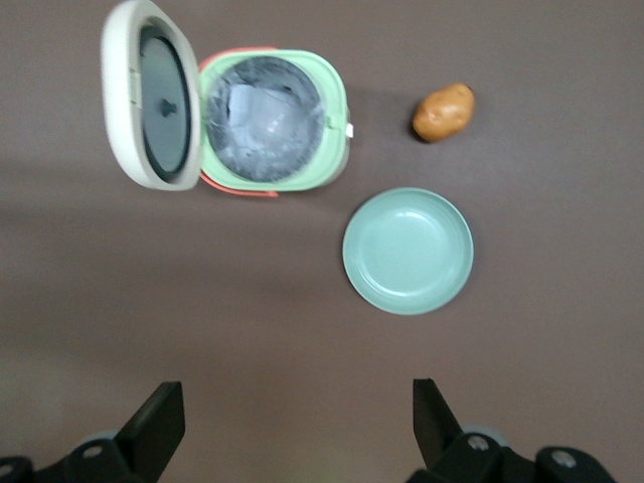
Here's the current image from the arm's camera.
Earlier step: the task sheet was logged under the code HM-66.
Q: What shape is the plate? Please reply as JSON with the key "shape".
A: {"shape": "round"}
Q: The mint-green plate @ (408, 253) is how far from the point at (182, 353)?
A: 0.438 meters
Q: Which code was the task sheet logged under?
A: HM-66
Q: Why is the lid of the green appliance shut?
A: It isn't shut; the lid is standing wide open.
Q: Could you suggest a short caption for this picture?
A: Robot grippers facing a tabletop kitchen scene
